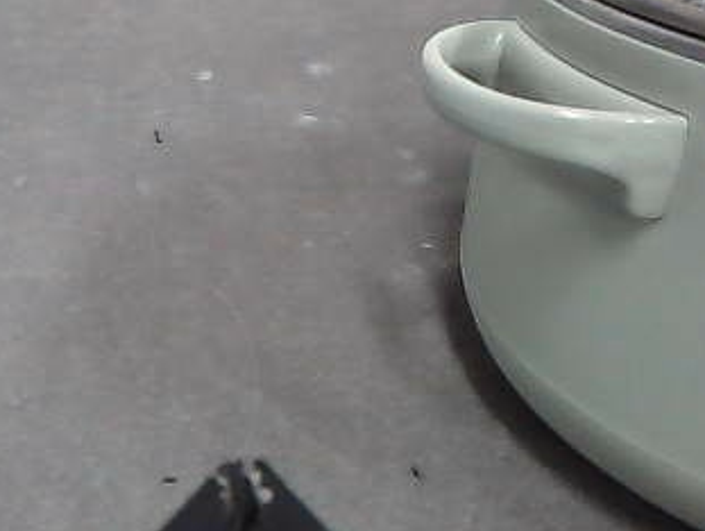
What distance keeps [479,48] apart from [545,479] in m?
0.127

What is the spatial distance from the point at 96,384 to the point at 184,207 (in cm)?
13.0

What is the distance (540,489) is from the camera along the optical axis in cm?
30.9

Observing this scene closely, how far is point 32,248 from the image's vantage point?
42.1cm

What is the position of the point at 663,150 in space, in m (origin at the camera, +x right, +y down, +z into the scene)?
(0.067, -0.025, 0.235)

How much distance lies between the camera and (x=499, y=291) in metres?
0.309

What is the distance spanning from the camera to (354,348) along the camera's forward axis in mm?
366

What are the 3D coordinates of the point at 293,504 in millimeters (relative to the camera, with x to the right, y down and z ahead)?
(-7, 27, 117)

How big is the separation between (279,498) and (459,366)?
247 mm

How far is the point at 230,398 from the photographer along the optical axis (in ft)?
1.116

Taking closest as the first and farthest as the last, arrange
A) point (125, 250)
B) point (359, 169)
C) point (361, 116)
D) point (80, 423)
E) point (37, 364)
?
point (80, 423)
point (37, 364)
point (125, 250)
point (359, 169)
point (361, 116)

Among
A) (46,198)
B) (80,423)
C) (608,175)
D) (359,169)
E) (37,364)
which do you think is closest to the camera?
(608,175)

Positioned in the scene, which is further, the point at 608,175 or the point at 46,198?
the point at 46,198

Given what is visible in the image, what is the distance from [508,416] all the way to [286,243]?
13.3 cm

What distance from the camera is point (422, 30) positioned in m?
0.659

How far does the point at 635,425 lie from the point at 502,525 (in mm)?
50

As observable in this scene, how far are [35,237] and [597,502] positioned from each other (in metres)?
0.254

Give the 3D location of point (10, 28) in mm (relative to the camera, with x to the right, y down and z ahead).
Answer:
(-227, -158, 669)

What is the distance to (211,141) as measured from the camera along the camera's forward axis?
51.6cm

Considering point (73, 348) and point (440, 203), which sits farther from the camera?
point (440, 203)

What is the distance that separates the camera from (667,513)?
302 millimetres

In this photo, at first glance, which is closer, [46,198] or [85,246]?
[85,246]

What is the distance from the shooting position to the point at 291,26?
2.196 ft
